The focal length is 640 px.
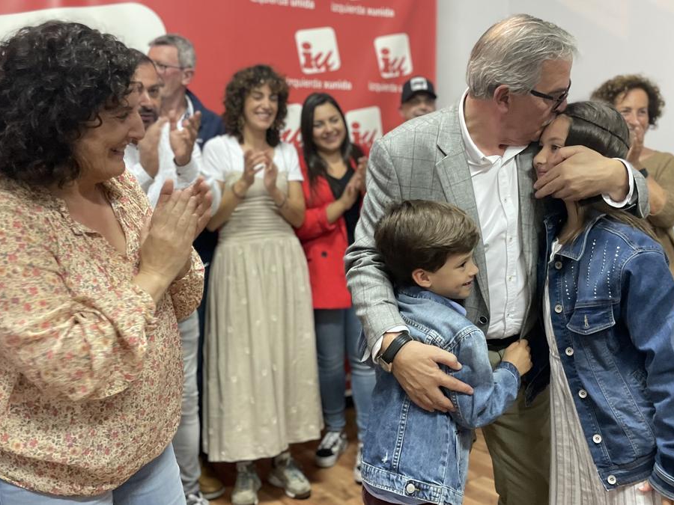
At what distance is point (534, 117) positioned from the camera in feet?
4.67

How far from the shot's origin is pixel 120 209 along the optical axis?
130 cm

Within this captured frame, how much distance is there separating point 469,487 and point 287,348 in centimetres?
101

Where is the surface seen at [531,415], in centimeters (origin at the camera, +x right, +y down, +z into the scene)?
(51, 43, 164)

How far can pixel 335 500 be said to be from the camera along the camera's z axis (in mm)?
2776

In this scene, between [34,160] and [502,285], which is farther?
[502,285]

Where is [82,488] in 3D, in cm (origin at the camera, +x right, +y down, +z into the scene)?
(-45, 42, 115)

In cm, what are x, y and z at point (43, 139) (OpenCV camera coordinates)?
(-48, -18, 106)

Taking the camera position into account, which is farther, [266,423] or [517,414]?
[266,423]

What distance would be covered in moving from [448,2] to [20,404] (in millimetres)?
3805

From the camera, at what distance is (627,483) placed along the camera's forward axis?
1.34 metres

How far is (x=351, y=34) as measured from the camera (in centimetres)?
372

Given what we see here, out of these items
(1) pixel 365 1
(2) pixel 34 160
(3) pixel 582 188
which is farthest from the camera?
(1) pixel 365 1

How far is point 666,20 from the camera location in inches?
129

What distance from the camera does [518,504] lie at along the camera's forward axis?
5.53 feet

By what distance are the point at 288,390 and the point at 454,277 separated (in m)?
1.66

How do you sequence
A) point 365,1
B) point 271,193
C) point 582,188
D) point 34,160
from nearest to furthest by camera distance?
point 34,160 → point 582,188 → point 271,193 → point 365,1

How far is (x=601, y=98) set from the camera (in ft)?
8.77

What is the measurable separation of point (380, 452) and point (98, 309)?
2.11ft

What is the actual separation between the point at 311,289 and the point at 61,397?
1911 mm

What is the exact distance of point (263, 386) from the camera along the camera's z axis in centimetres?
277

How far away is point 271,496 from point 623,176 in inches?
84.9

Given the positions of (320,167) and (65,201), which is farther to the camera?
(320,167)
